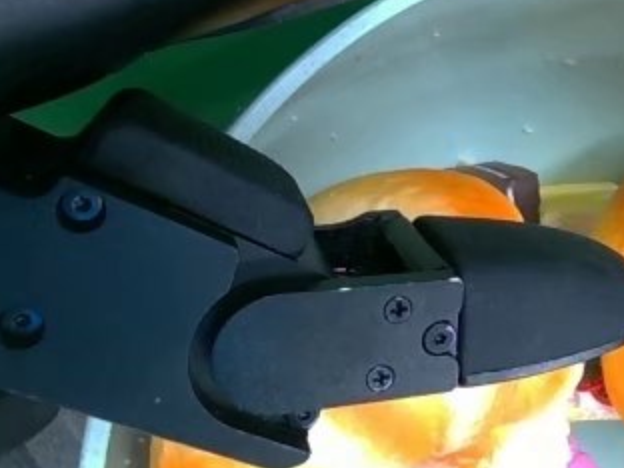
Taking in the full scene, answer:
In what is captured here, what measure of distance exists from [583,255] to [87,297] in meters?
0.076

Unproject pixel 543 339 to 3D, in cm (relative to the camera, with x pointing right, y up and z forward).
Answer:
(3.7, -1.7, 12.4)

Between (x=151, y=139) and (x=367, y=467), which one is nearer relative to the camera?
(x=151, y=139)

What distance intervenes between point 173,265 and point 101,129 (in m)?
0.019

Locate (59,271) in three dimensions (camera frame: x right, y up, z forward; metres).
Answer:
(-0.029, -0.004, 0.100)

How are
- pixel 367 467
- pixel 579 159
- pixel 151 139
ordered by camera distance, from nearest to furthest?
1. pixel 151 139
2. pixel 367 467
3. pixel 579 159

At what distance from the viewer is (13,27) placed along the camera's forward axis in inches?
2.71

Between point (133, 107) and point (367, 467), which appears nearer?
point (133, 107)

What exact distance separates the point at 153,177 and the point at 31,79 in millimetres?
32

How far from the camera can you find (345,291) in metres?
0.112

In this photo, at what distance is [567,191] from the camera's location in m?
0.235

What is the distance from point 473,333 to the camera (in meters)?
0.119

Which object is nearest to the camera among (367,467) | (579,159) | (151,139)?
(151,139)

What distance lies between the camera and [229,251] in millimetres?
106

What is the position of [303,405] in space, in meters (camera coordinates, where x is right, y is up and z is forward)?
(-0.001, -0.024, 0.116)

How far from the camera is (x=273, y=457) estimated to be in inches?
4.66

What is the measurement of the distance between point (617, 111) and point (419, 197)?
0.260 feet

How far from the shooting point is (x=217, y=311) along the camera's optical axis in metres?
0.111

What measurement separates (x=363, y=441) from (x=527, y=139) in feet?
0.363

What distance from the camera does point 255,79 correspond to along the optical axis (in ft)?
0.721

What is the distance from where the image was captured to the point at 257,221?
112 millimetres

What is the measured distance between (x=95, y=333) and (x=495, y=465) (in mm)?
109
